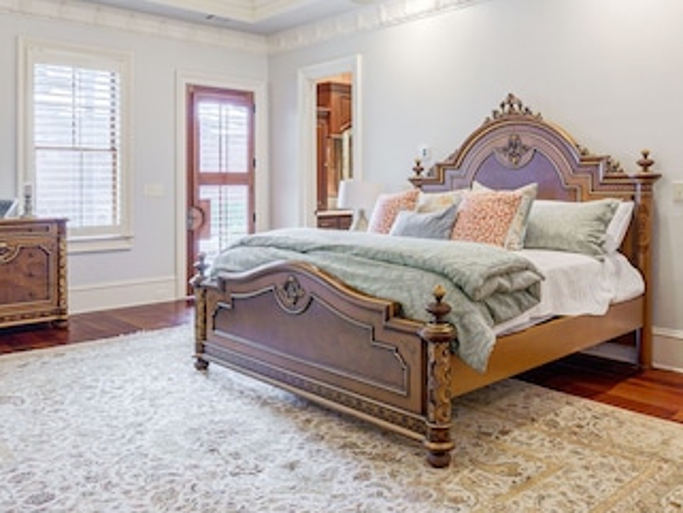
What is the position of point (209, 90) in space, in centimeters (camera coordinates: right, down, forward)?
(-141, -180, 667)

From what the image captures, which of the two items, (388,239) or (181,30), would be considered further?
(181,30)

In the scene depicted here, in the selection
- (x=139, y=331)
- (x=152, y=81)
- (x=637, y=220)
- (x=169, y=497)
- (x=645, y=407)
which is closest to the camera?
(x=169, y=497)

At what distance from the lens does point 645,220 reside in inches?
153

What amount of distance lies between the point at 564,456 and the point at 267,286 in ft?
5.58

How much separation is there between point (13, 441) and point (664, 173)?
389 cm

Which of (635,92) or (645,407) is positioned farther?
(635,92)

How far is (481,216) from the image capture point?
155 inches

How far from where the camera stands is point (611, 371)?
4.01 meters

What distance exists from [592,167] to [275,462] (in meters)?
2.84

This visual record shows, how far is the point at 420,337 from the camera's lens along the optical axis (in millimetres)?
2622

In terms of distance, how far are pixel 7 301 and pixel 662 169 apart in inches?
194

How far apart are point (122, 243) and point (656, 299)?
4.72 metres

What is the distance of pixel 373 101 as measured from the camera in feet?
19.0

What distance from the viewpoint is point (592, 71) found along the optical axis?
13.6ft

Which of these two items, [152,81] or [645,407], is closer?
[645,407]

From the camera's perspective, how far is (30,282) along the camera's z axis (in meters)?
5.26

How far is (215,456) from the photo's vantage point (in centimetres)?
282

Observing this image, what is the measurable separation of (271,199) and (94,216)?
1944 millimetres

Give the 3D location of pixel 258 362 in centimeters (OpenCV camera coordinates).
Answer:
(-45, 58, 359)

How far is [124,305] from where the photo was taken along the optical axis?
246 inches

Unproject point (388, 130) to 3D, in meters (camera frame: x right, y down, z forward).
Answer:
(0.44, -1.17, 5.69)

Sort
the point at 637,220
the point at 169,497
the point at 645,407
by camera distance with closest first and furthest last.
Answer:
the point at 169,497 < the point at 645,407 < the point at 637,220
